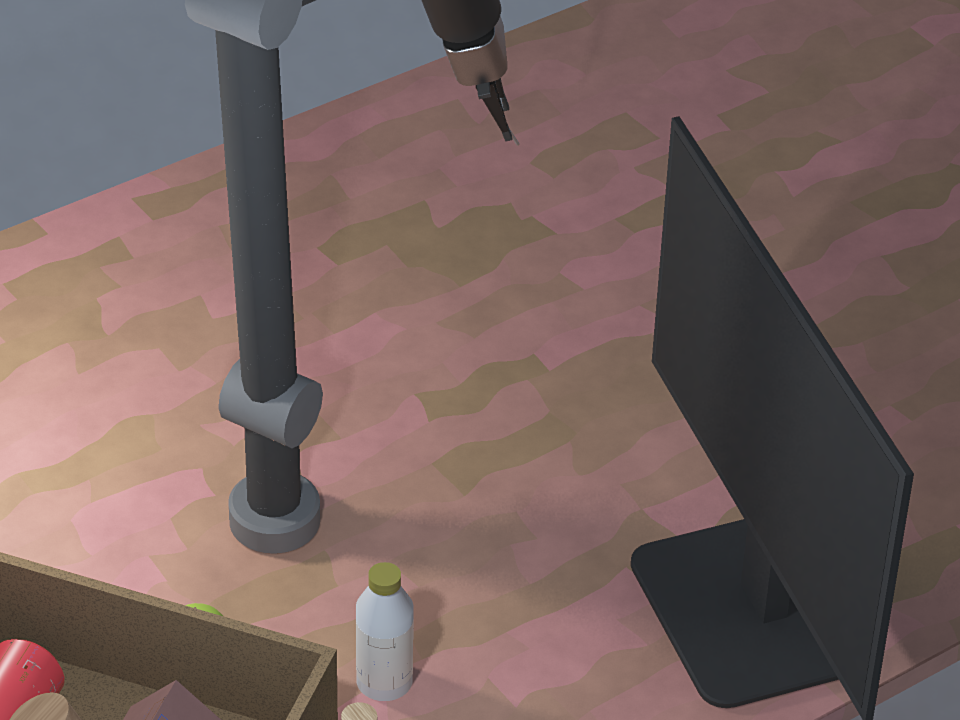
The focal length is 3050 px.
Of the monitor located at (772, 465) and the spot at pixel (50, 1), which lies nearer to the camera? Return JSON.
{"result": "monitor located at (772, 465)"}
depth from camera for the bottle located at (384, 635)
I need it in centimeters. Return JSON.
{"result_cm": 280}
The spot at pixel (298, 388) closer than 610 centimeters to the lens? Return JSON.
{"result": true}
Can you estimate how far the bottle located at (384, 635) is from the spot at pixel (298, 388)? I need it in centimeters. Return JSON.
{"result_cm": 25}
